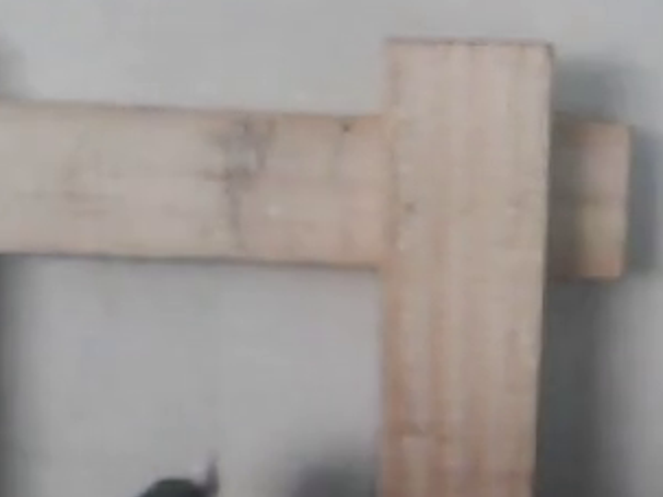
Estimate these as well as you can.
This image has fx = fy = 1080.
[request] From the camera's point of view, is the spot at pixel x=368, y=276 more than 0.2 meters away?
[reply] No.
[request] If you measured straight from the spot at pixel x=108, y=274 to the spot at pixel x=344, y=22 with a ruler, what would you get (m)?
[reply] ~0.044 meters.
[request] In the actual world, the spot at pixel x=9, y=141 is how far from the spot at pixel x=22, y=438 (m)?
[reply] ~0.040 meters.
